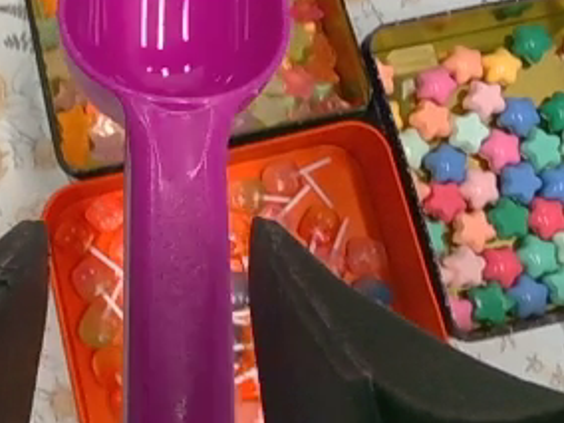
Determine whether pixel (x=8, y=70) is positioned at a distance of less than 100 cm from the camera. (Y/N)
Y

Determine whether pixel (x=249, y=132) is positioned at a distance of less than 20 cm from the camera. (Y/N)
N

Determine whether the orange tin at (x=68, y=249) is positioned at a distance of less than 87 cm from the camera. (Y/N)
Y

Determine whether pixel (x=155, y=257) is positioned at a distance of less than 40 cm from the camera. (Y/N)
Y

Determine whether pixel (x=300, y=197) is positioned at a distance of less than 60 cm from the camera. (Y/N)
Y

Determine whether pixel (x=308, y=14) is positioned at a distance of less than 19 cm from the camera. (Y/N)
N

